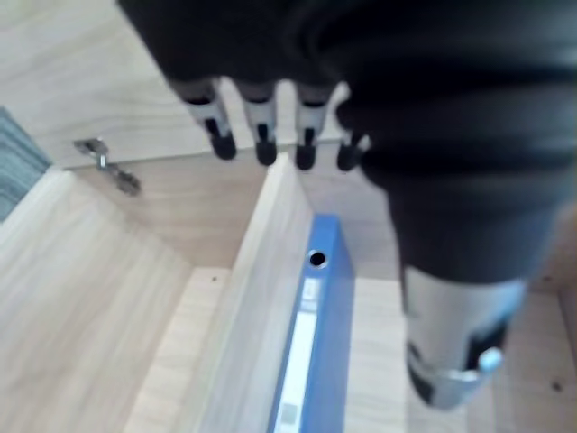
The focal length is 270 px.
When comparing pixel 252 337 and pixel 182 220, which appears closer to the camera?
pixel 252 337

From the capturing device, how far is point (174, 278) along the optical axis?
0.623 m

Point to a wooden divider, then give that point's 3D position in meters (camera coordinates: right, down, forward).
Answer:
[257, 298], at (-0.034, 0.066, 0.241)

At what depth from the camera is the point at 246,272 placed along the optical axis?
229 mm

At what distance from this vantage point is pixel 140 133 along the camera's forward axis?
1.085ft

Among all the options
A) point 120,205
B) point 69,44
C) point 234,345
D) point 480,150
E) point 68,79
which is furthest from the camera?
point 120,205

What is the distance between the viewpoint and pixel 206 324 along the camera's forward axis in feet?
1.948

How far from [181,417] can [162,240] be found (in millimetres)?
481

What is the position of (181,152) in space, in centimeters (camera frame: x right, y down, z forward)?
(-14.3, -8.9, 34.0)

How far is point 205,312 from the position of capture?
0.610 meters

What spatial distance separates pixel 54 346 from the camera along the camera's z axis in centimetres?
39.7

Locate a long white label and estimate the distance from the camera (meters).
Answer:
[297, 361], 0.284 meters

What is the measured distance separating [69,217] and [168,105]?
0.911 feet

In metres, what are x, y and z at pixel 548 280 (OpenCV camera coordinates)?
(0.402, 0.091, 0.433)

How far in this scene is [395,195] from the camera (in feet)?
0.184

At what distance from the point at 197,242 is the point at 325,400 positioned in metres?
0.378

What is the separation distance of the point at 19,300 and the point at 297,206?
1.287 feet

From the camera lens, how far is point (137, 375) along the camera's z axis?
1.741 feet

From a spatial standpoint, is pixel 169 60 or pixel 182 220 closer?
pixel 169 60
